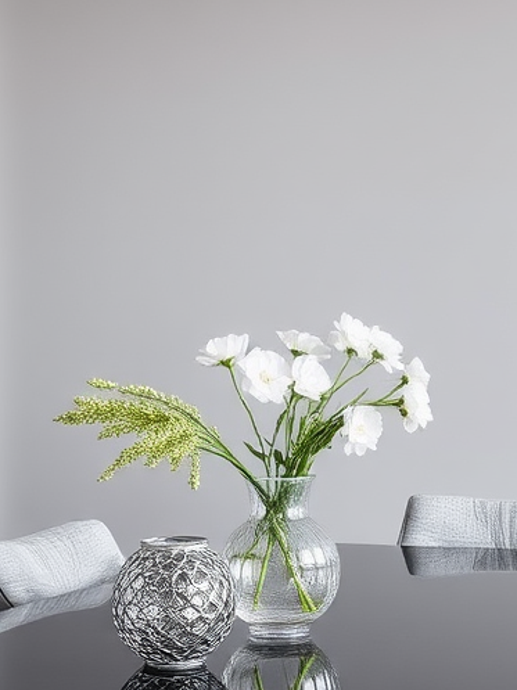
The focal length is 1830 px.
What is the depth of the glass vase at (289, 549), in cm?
272.3
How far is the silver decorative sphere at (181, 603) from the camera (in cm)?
249.8
